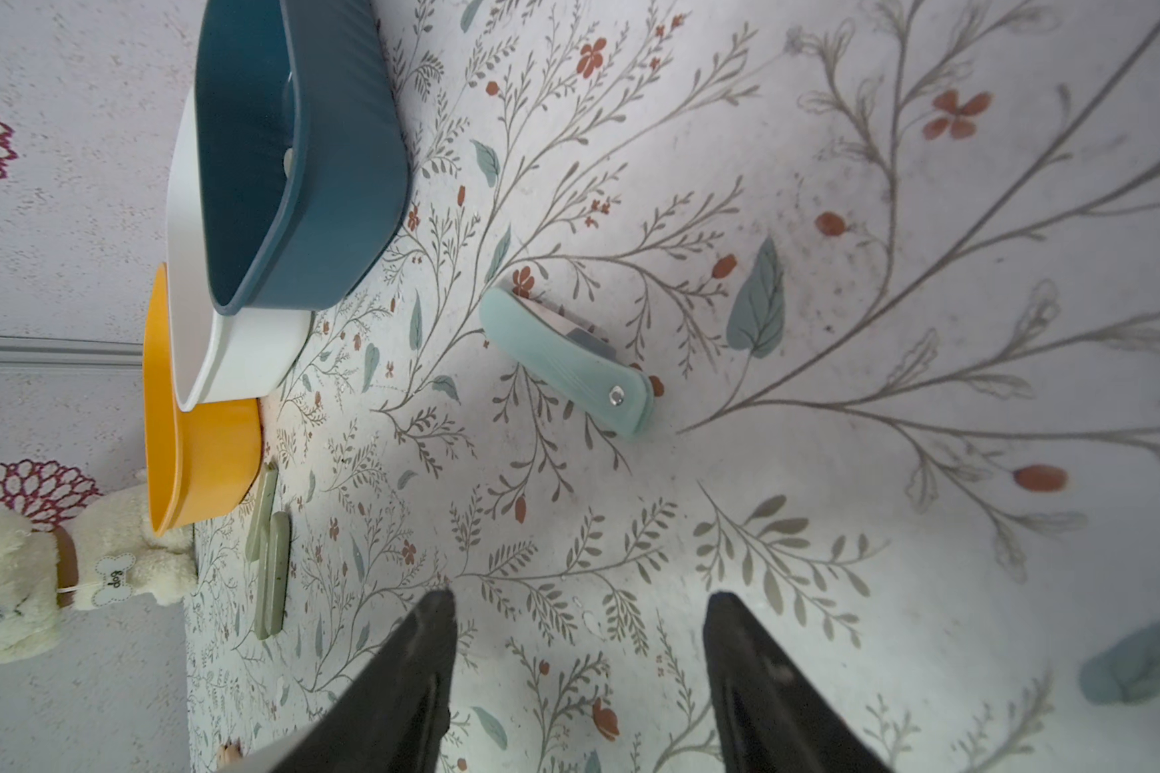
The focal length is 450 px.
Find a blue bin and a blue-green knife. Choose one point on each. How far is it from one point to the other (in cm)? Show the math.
Blue bin: at (315, 219), depth ~ 23.3 cm
Blue-green knife: at (555, 349), depth ~ 18.0 cm
Gap in the image plane ~ 14.3 cm
Depth gap = 23.3 - 18.0 = 5.3 cm
Distance = sqrt(gap in the image plane**2 + depth gap**2) = sqrt(14.3**2 + 5.3**2) = 15.3 cm
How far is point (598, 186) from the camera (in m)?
0.178
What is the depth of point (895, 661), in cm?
11.2
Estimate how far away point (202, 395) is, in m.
0.348
